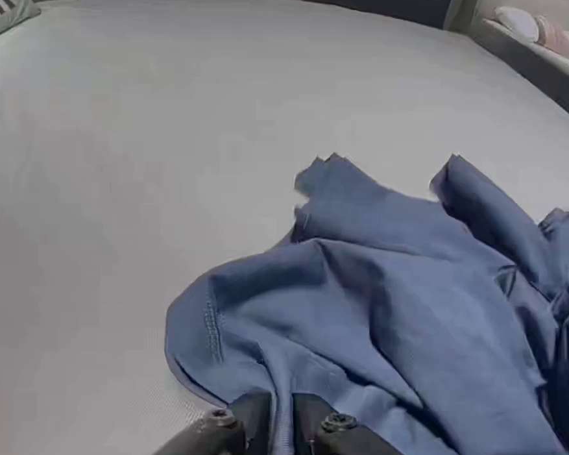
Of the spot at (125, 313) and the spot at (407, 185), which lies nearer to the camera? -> the spot at (125, 313)
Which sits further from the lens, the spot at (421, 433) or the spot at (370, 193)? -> the spot at (370, 193)
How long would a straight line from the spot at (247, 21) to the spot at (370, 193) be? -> approximately 25.4 inches
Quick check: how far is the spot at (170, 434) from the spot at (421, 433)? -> approximately 5.3 inches
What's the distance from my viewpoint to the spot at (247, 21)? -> approximately 29.7 inches
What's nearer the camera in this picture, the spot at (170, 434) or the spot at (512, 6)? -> the spot at (170, 434)
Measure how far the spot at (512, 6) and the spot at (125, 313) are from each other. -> approximately 128.2 inches
